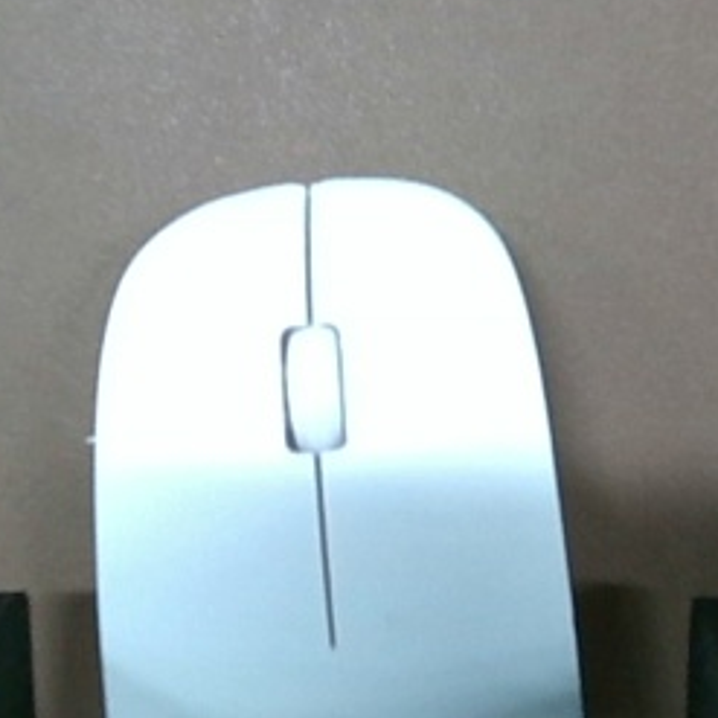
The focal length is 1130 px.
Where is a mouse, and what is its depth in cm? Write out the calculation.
Position in the image: (338, 585)
Opposite edges: (97, 556), (561, 523)
Size in the image = √((561 - 97)² + (556 - 523)²) = 465 px
True size ≈ 5.5 cm
Depth = focal length × true size / size in the image = 1130 × 5.5 / 465 = 13.4 cm
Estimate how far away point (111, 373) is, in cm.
14.0
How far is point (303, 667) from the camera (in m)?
0.131
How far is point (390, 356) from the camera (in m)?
0.138
